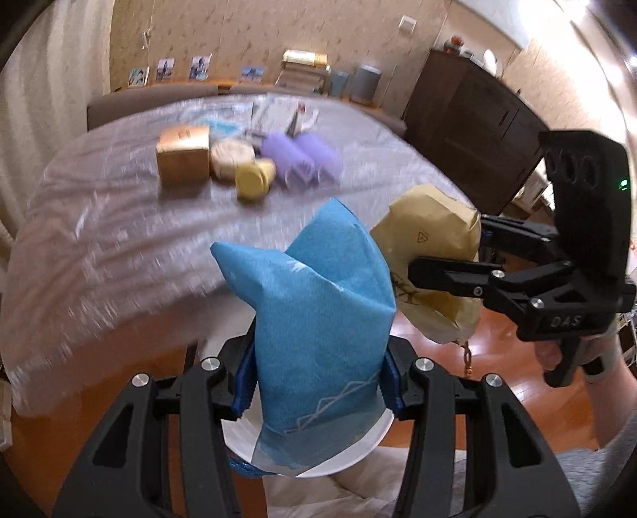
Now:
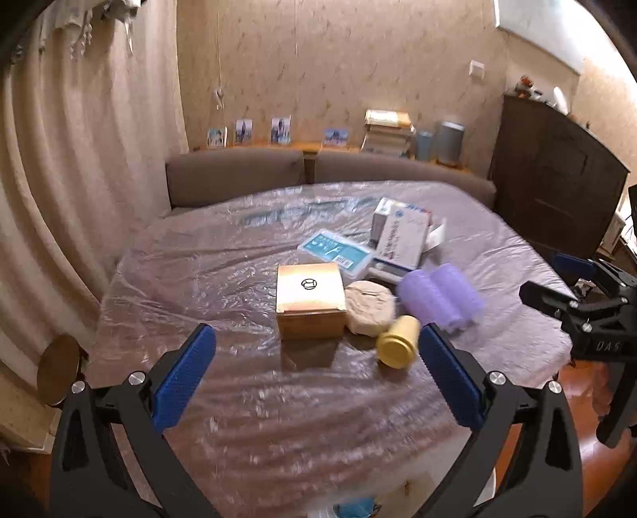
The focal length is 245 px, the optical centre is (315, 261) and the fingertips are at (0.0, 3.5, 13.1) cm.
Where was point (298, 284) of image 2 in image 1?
[175, 135]
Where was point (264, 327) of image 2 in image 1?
[150, 180]
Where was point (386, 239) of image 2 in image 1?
[257, 117]
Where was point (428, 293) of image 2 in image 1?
[284, 146]
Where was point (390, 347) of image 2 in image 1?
[246, 177]
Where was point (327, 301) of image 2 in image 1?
[195, 145]
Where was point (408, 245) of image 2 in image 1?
[275, 121]
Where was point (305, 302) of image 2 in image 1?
[177, 146]
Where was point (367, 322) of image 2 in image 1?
[228, 163]
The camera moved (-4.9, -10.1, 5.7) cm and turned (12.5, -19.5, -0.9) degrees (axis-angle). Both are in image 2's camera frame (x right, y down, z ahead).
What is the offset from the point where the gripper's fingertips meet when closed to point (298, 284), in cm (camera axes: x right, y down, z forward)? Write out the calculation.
Match in image 1: (175, 135)
Lens distortion: too large to triangulate
Estimated depth: about 20.5 cm
Right of the camera = (x - centre x) * depth / focal length = (298 - 315) * 20.5 / 245 = -1.4 cm
Down from the camera = (y - centre y) * depth / focal length = (284 - 261) * 20.5 / 245 = 1.9 cm
From the fingertips = (right, down, depth) - fingertips = (-1.4, 1.9, 20.5) - (0.0, 3.5, 13.1) = (-1.4, -1.6, 7.4) cm
Is that point where the fingertips would close? no
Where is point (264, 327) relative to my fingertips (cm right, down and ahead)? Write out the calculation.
Match in image 1: (150, 180)
Lens distortion: too large to triangulate
Estimated depth: about 22.3 cm
Right of the camera: about -4.9 cm
Down from the camera: about 6.3 cm
From the fingertips = (right, down, depth) - fingertips = (-4.9, 6.3, 22.3) - (0.0, 3.5, 13.1) = (-4.9, 2.8, 9.2) cm
Is that point where the fingertips would close? no
